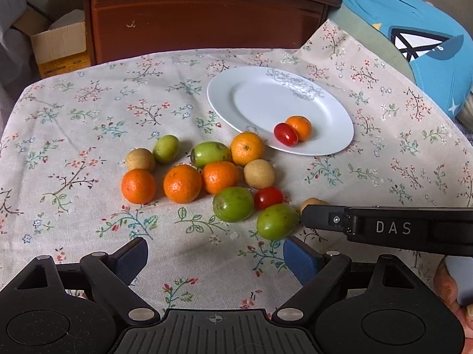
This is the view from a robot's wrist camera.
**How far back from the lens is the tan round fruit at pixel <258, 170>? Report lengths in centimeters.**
~22.1 cm

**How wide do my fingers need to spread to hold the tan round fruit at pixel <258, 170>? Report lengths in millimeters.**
~28 mm

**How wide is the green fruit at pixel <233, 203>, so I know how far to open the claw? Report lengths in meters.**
~0.032 m

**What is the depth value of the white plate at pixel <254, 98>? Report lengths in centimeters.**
~33.1 cm

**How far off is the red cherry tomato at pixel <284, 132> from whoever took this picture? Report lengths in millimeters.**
~253 mm

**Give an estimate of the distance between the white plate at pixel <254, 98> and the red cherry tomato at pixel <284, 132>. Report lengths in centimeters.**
~10.1 cm

